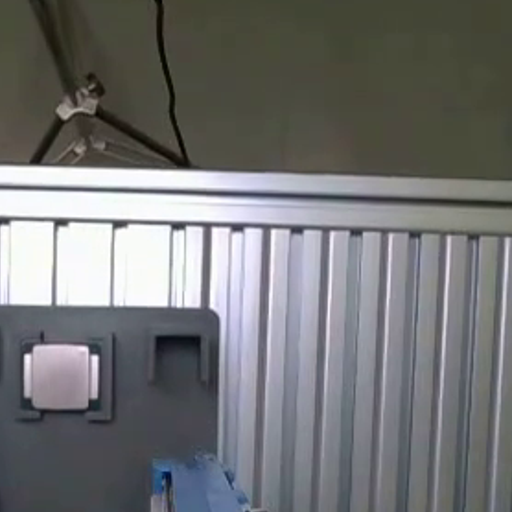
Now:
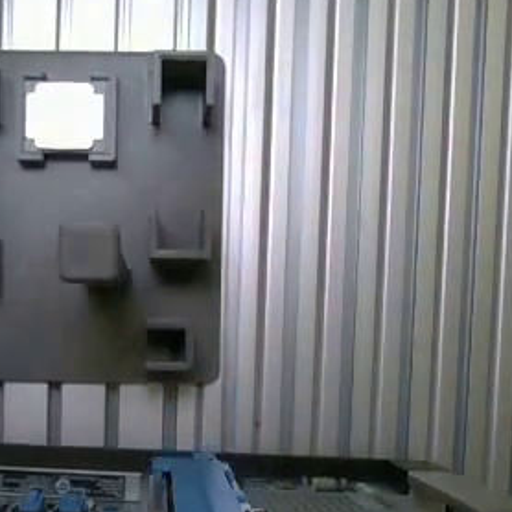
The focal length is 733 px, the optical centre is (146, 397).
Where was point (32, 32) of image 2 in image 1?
[29, 285]
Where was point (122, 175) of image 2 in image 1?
[118, 430]
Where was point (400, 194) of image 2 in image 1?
[392, 443]
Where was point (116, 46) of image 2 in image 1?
[112, 300]
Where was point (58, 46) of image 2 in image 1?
[54, 300]
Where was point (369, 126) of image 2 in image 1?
[362, 376]
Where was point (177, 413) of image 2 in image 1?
out of view
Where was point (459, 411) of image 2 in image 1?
out of view
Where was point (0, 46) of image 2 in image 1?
out of view
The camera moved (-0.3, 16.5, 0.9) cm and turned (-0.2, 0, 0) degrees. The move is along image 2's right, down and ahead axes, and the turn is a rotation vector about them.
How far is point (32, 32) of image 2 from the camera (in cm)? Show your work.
In image 1: (29, 285)
Lens distortion: small
With the camera's turn undone = (29, 285) rotated by (0.2, 0, 0) degrees = (29, 282)
Shift in y = 282 - 32 = 250 px
Pixels from centre = 282 - 397 = -115 px
Depth = (focal length × move down - pixels from centre × move ahead) / shift = (733 × 16.5 - (-115) × 0.9) / 250 = (12094.5 - (-103.5)) / 250 = 12198 / 250 = 48.8 cm
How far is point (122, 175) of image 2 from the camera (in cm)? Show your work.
In image 1: (118, 430)
Lens distortion: small
With the camera's turn undone = (118, 430) rotated by (0.2, 0, 0) degrees = (118, 427)
Shift in y = 427 - 175 = 252 px
Pixels from centre = 427 - 397 = 30 px
Depth = (focal length × move down - pixels from centre × move ahead) / shift = (733 × 16.5 - 30 × 0.9) / 252 = (12094.5 - 27) / 252 = 12067.5 / 252 = 47.9 cm
